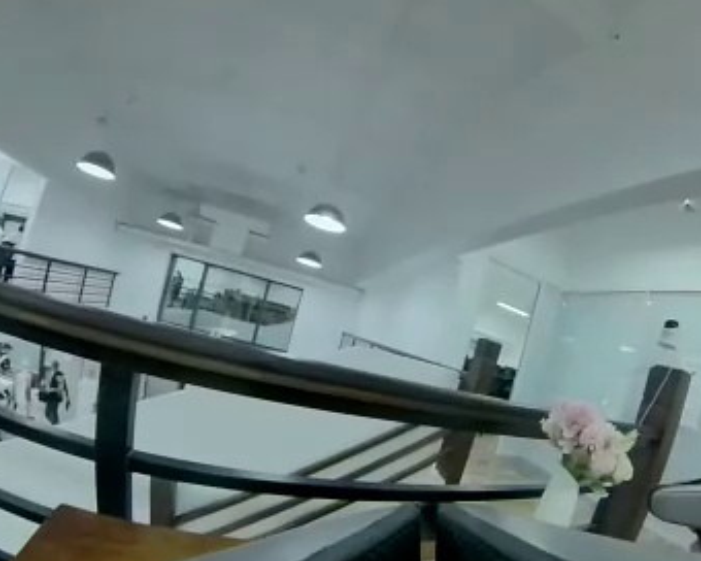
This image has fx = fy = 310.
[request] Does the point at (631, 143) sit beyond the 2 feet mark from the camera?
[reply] yes
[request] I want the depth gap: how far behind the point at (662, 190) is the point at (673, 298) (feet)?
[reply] 3.6 feet.
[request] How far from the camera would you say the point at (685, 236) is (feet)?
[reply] 6.8 feet.
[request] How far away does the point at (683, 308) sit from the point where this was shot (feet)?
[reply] Looks like 6.7 feet.
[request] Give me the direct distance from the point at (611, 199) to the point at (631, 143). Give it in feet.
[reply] 1.1 feet or so.
